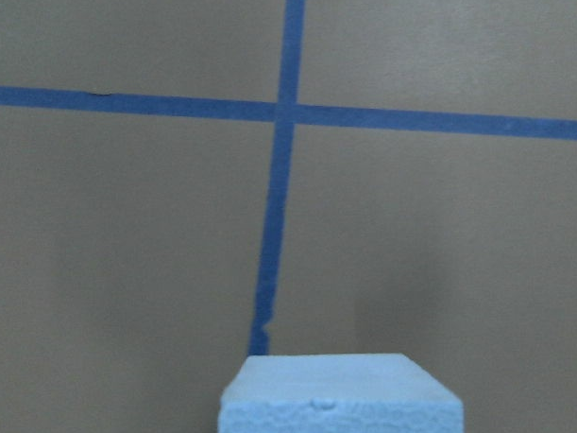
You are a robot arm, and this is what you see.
How much farther away does the spot at [440, 197] sit than the spot at [274, 426]? Answer in a sentence.
Relative to the spot at [274, 426], the spot at [440, 197] is further back by 12.4 cm.
The spot at [193, 206] is how far from the camera? Answer in a sentence.
By my estimate, the spot at [193, 206] is 23.3 cm from the camera.
Please report the distance between the lens and the spot at [221, 60]. Tell me briefly.
The spot at [221, 60] sits 23.8 cm from the camera.
Estimate the distance from the camera to the spot at [236, 146]. Answer in a sentence.
The range from the camera to the spot at [236, 146] is 23.5 cm.
Distance between the spot at [274, 426] and the spot at [440, 197] please
Answer in a sentence.
The distance separating the spot at [274, 426] and the spot at [440, 197] is roughly 16.1 cm.
The spot at [88, 152] is less than 10 cm from camera, true?
no
